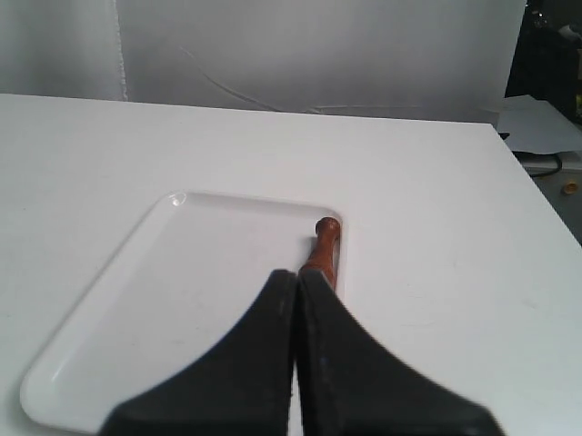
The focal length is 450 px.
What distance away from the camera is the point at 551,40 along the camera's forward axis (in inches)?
104.53

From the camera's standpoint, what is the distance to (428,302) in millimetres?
370

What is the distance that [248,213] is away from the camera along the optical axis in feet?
1.523

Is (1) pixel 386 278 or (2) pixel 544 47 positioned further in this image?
(2) pixel 544 47

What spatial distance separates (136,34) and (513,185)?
0.616 metres

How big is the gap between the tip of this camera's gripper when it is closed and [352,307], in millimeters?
251

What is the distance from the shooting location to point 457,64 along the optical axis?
726 millimetres

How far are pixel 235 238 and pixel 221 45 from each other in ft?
1.420

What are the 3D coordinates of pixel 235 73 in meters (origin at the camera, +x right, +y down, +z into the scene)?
(-0.093, -0.217, 0.762)

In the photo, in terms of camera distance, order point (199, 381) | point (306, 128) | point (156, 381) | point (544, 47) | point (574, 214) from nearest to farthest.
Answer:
point (199, 381) → point (156, 381) → point (306, 128) → point (574, 214) → point (544, 47)

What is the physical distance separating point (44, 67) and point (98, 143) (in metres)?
0.302

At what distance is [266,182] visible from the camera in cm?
52.1

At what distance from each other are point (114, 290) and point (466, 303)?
0.940 feet

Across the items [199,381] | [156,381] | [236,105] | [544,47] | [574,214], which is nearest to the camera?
[199,381]

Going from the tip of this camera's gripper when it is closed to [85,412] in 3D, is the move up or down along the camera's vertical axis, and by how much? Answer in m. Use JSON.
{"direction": "down", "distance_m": 0.098}

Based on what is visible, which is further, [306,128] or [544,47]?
[544,47]

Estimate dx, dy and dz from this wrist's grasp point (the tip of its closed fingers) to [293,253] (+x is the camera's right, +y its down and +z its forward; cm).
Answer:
(0.1, 1.5, 29.3)

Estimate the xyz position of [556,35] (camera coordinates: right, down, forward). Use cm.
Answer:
(154.9, -96.2, 263.4)

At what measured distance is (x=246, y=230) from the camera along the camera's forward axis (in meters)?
0.441

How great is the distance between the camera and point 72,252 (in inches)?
15.97

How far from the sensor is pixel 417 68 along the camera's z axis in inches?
28.95

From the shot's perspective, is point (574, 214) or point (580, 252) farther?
point (574, 214)

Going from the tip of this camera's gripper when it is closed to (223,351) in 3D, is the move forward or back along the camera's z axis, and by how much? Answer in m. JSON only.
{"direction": "back", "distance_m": 0.044}

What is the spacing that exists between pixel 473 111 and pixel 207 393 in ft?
2.595

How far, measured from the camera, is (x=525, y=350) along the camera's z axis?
0.332m

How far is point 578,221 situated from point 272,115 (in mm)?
778

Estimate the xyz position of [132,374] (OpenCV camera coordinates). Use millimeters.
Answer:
(-106, 117, 303)
